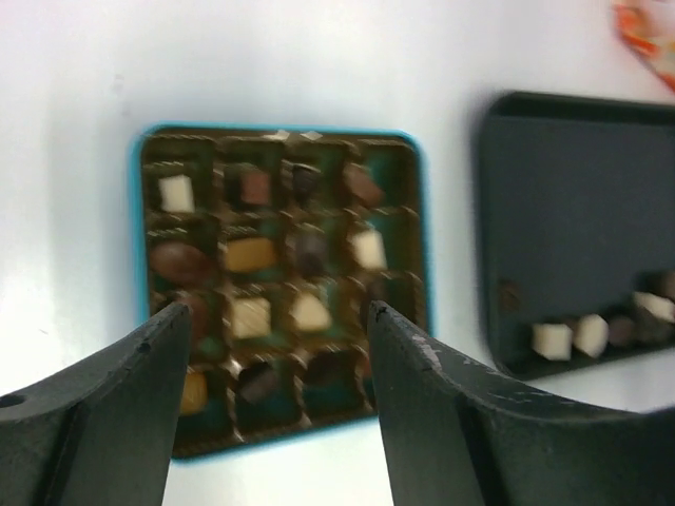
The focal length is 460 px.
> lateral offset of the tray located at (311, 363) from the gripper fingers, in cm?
right: 2.0 cm
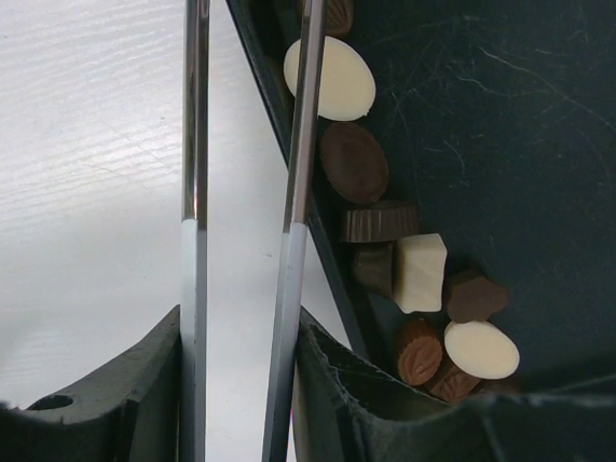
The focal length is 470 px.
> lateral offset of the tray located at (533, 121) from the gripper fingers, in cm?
right: 12.5 cm
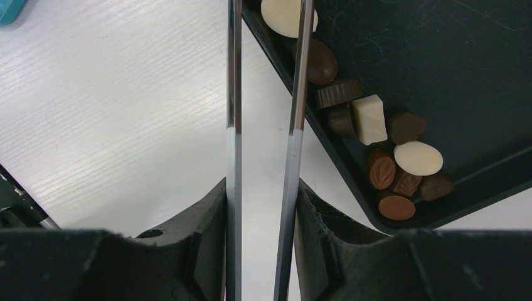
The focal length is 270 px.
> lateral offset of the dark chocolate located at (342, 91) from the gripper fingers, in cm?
right: 5.7 cm
